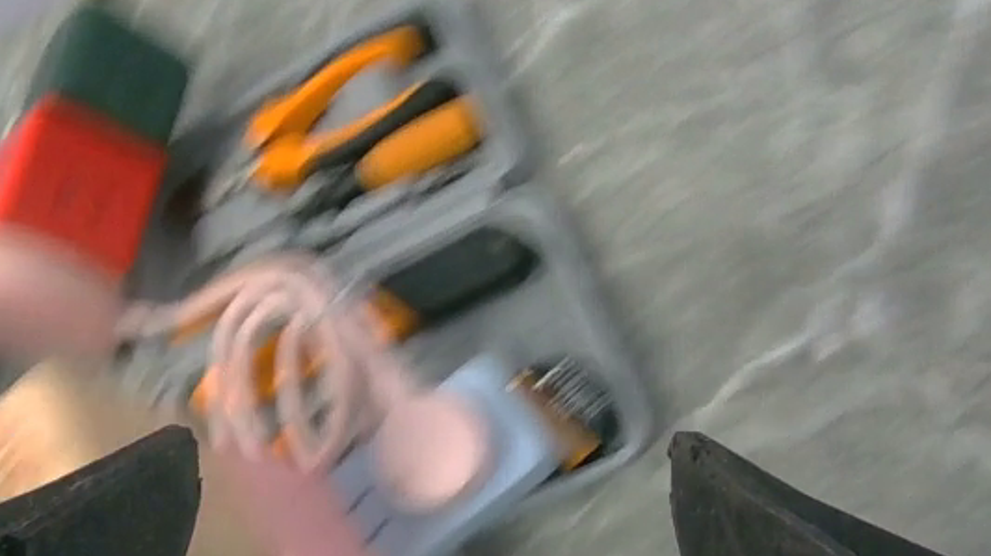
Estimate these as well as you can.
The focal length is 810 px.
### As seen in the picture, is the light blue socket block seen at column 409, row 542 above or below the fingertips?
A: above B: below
B

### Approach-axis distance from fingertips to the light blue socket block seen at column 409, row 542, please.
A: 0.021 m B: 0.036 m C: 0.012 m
B

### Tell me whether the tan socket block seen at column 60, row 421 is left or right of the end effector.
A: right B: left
B

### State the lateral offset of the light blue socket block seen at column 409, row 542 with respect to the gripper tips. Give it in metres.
left: 0.011 m

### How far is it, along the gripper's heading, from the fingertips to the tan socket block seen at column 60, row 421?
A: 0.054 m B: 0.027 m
B

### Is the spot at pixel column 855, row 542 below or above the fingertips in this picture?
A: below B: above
A

